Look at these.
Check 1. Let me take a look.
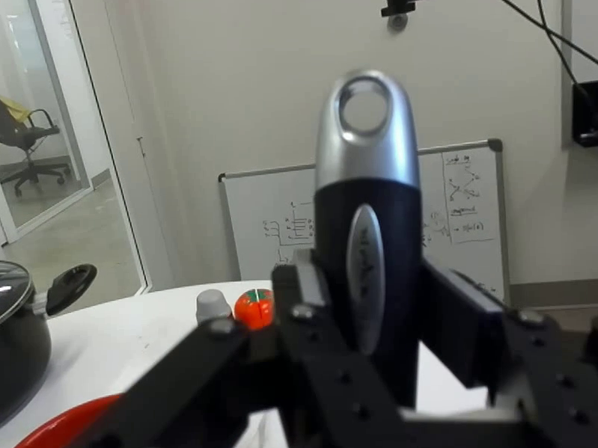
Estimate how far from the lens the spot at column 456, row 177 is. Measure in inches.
77.4

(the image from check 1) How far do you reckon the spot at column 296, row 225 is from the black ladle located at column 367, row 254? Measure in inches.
76.5

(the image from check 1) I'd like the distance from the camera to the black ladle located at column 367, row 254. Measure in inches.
5.9

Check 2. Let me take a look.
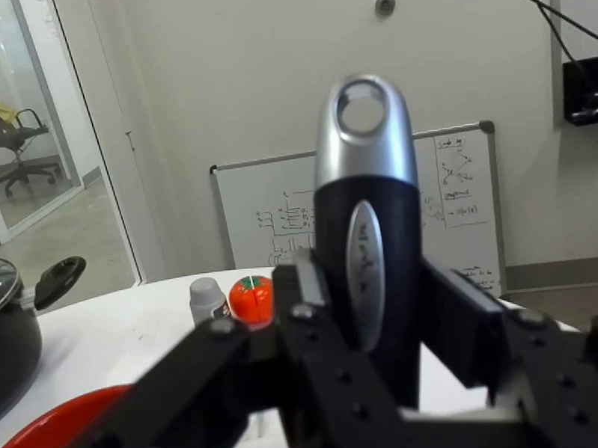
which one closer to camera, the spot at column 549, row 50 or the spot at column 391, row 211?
spot at column 391, row 211

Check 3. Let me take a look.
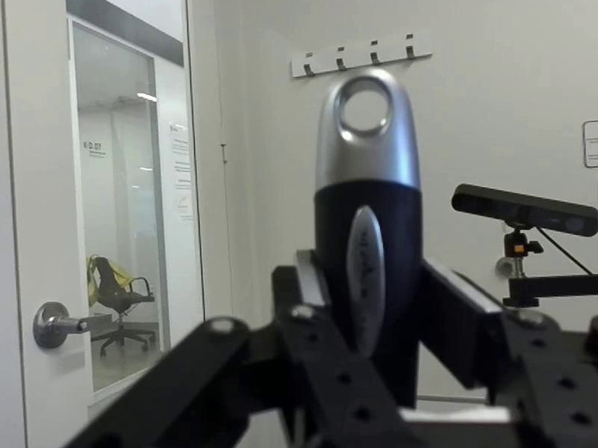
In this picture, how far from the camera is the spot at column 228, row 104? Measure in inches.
81.5

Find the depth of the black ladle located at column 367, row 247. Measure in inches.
5.9

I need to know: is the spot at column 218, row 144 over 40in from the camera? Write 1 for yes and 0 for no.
1

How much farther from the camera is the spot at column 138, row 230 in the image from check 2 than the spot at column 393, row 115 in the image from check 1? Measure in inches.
62.9

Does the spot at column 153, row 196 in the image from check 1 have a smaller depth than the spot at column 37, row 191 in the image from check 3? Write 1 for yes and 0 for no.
0

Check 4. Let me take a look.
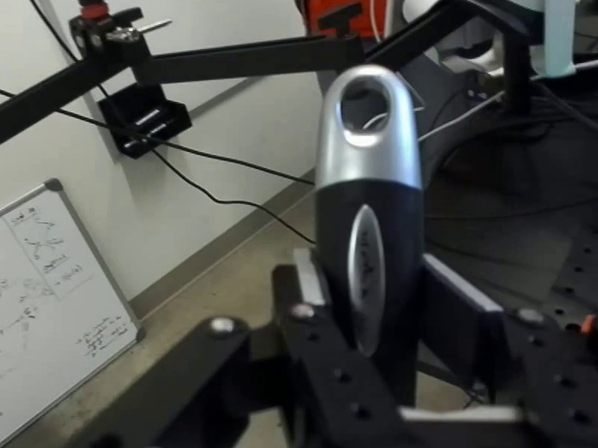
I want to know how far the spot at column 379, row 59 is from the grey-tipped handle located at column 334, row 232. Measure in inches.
15.2

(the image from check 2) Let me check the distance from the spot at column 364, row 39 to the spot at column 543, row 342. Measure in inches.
70.8

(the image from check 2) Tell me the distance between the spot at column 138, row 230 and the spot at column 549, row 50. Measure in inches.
56.0

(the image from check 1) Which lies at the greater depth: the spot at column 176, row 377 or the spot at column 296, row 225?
spot at column 296, row 225

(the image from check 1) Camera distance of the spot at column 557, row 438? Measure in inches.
3.3

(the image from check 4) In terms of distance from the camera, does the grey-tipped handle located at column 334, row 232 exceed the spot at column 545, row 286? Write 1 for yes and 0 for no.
0

